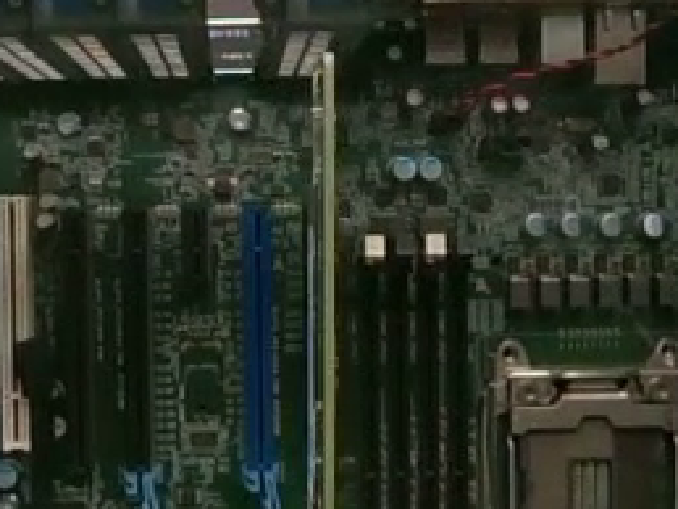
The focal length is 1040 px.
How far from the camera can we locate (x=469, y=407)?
0.365m

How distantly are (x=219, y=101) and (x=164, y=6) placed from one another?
11.2 centimetres

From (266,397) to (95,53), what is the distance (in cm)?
13.3

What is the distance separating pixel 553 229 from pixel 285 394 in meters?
0.110

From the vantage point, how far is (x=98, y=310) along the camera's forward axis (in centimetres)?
35.3

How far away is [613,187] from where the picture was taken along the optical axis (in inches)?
14.49

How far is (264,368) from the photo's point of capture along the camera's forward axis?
353 mm

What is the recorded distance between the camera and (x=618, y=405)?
368mm

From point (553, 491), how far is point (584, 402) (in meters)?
0.033

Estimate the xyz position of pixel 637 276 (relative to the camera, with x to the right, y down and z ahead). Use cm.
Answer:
(10.3, 0.8, 36.8)

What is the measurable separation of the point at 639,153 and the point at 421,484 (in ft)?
0.454

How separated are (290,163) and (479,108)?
0.068 metres

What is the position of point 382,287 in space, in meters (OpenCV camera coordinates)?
(0.014, 0.011, 0.359)

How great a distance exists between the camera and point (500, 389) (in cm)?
36.6

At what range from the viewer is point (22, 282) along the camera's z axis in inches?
13.35

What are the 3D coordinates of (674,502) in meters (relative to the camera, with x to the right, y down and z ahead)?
(0.117, 0.087, 0.373)

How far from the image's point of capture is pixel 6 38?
256 mm

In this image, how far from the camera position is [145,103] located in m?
0.353
